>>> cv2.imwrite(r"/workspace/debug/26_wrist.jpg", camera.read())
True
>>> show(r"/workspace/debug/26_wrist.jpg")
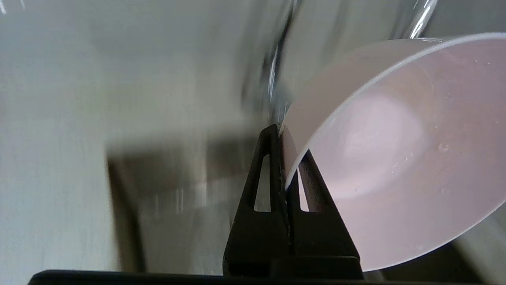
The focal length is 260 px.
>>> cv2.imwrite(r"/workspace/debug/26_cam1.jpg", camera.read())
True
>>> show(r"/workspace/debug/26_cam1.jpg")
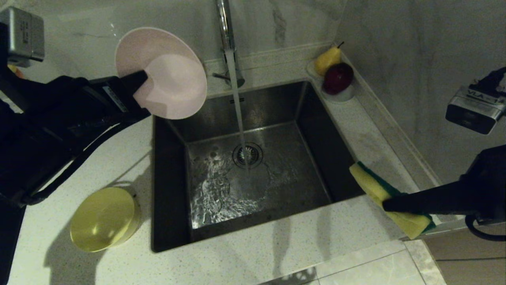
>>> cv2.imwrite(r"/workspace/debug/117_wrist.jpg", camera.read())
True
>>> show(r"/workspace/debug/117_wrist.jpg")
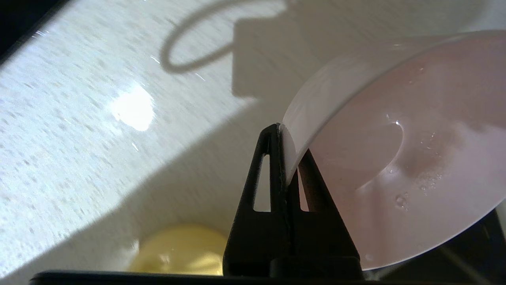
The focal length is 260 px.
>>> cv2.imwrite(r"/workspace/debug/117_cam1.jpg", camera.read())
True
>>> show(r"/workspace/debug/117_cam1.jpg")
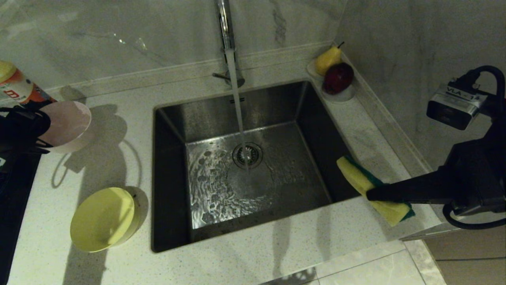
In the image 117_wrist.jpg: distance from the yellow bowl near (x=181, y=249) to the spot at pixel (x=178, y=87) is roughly 15.2 cm
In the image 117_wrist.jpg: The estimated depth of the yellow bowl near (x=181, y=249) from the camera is 24.6 cm.
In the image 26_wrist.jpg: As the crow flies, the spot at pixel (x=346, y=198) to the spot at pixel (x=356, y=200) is 0.7 cm.
